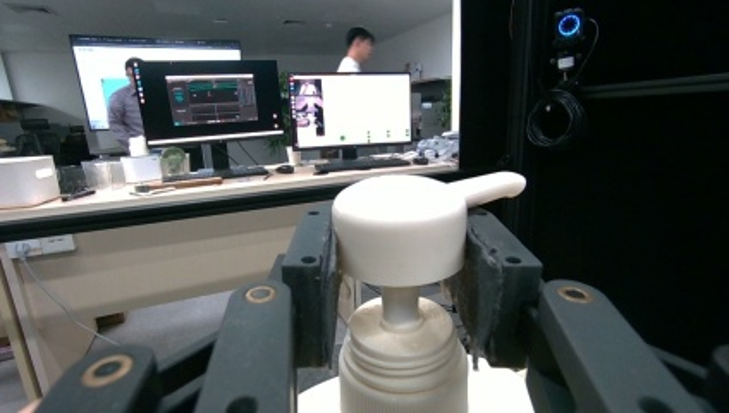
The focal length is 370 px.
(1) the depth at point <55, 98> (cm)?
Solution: 423.7 centimetres
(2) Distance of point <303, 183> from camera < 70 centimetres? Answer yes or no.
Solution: no
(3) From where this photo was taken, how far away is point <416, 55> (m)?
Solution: 5.821 metres
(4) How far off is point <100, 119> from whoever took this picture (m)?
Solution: 3.636 metres
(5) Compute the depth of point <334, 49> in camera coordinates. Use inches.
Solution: 232.3 inches
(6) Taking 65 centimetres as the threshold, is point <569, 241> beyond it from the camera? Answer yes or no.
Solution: yes
